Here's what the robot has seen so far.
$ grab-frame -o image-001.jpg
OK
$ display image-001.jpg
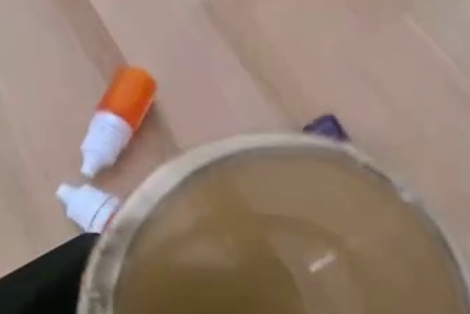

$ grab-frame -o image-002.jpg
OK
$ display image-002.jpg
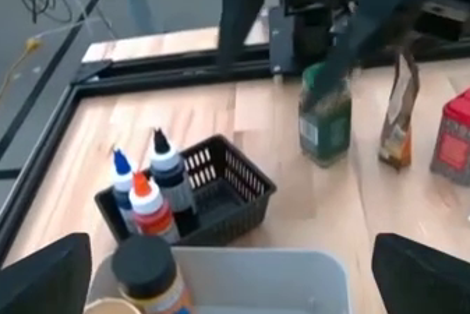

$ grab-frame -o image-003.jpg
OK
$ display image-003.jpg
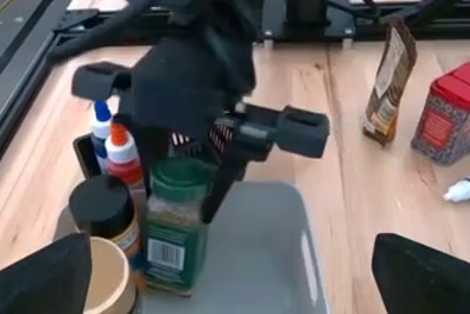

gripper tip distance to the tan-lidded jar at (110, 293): 0.18 metres
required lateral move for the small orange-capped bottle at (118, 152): Left
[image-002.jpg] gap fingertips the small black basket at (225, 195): 0.40 metres
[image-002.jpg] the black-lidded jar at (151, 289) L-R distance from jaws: Left: 0.04 metres
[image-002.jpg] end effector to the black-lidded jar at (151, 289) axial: 0.18 metres
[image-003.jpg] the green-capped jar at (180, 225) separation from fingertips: 0.23 metres
